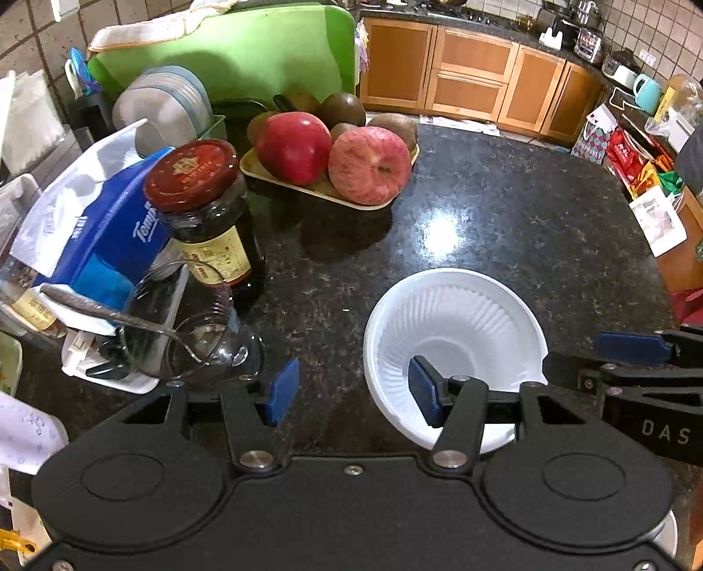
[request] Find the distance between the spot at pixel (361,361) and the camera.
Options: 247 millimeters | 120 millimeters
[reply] 247 millimeters
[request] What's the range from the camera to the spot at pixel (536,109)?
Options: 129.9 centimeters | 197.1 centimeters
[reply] 197.1 centimeters
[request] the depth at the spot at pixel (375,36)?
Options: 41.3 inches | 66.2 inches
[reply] 66.2 inches
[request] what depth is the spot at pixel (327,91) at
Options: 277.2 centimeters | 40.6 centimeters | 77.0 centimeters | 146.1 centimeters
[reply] 40.6 centimeters
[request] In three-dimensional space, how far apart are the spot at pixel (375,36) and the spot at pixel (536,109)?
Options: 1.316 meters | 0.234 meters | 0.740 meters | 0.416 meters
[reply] 1.316 meters
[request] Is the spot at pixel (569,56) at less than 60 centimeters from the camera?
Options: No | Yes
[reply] No
